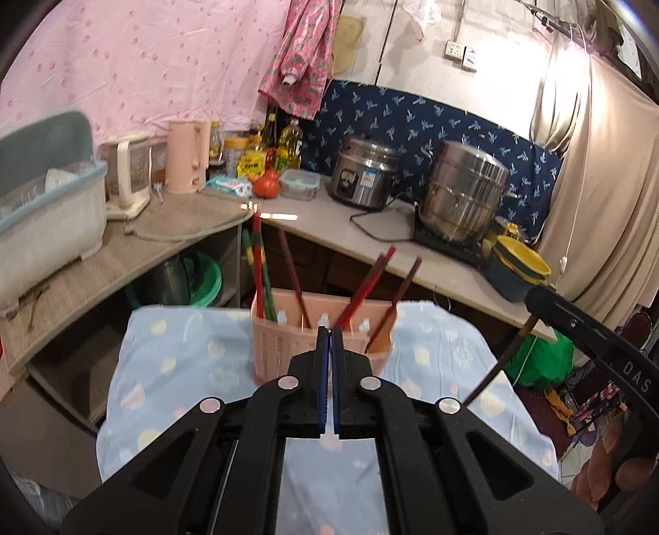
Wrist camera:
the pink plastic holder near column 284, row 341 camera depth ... 11 in
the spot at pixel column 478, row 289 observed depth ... 27 in
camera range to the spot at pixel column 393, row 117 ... 38 in
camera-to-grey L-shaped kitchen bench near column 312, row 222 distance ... 31 in
